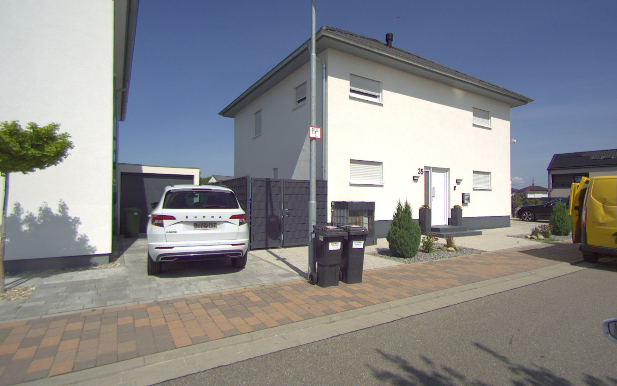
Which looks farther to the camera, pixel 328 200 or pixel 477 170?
pixel 477 170

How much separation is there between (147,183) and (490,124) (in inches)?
587

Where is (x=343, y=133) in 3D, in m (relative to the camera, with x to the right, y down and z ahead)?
(1.01, -1.88, 9.92)

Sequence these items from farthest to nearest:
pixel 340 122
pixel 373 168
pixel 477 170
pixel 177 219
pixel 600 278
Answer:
pixel 477 170 → pixel 373 168 → pixel 340 122 → pixel 600 278 → pixel 177 219

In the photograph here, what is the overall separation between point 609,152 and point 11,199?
67.5 metres

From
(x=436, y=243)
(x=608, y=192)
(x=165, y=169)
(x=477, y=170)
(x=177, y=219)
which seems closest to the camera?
(x=177, y=219)

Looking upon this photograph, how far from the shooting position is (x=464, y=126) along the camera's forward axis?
43.8ft

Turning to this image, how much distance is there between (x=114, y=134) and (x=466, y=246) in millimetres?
12304

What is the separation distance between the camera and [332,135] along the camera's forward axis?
9719 millimetres

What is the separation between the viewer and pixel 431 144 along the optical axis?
40.0 ft

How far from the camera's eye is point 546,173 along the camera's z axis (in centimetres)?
5220

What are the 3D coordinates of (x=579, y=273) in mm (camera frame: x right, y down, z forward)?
(5301, 1486, 6248)

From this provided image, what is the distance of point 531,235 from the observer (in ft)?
37.3

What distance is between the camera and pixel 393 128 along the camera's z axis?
11.2 meters

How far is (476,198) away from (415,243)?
7.66 metres

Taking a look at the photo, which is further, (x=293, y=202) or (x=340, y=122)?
(x=340, y=122)

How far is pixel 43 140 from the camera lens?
4.56 meters

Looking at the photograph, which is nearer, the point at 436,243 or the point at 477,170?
the point at 436,243

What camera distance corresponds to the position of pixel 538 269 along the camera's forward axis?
6.58 metres

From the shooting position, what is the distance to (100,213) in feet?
20.9

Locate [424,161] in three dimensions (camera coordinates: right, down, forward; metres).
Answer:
(4.32, -1.23, 12.02)

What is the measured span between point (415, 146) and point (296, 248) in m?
6.24

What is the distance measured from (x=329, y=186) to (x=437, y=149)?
5452 mm
